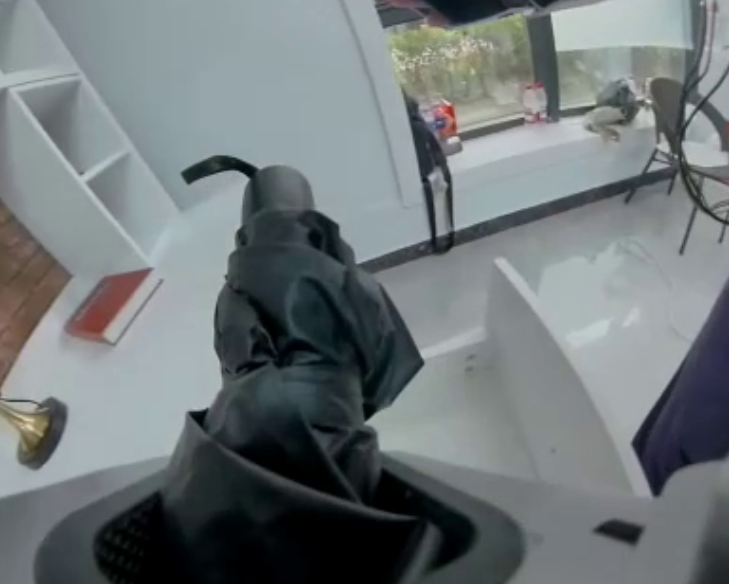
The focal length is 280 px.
- Give the depth of point x=445, y=306 relative to the camera.
a: 60.7 centimetres
b: 13.1 centimetres
c: 28.2 centimetres
d: 130.5 centimetres
- d
- Give the depth of point x=453, y=124 relative to the camera.
a: 137.9 centimetres
b: 78.9 centimetres
- a
- Give the depth of point x=311, y=54 relative to the camera.
a: 162.4 centimetres
b: 82.2 centimetres
- b
- Give the depth of point x=281, y=141 relative to the camera.
a: 98.0 centimetres
b: 61.9 centimetres
- a
